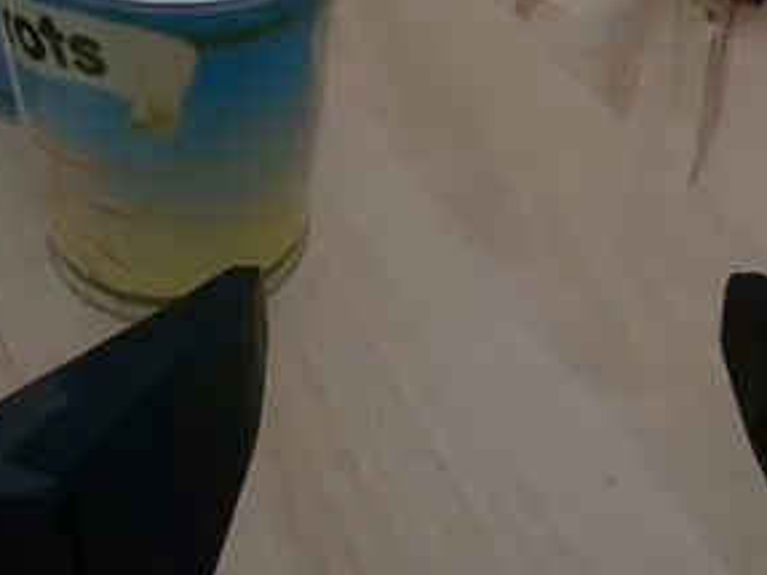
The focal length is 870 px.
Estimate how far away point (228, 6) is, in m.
0.151
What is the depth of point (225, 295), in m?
0.095
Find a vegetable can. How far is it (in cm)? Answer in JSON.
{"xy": [159, 78], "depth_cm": 15.9}
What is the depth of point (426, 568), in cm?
18.7
